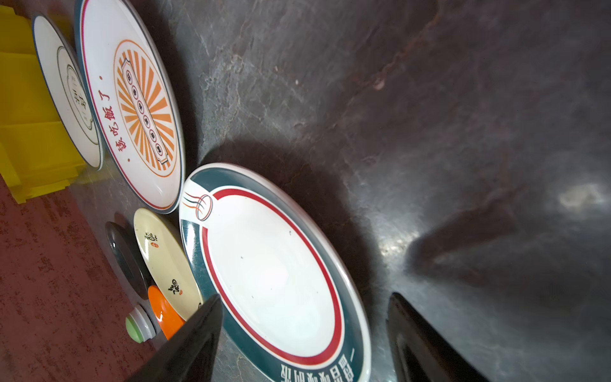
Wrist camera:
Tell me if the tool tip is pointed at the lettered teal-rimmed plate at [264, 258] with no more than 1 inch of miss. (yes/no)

no

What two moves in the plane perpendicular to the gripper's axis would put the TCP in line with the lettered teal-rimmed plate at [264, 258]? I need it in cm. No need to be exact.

left 3 centimetres, down 3 centimetres

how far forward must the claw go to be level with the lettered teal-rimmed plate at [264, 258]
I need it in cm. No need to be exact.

6 centimetres

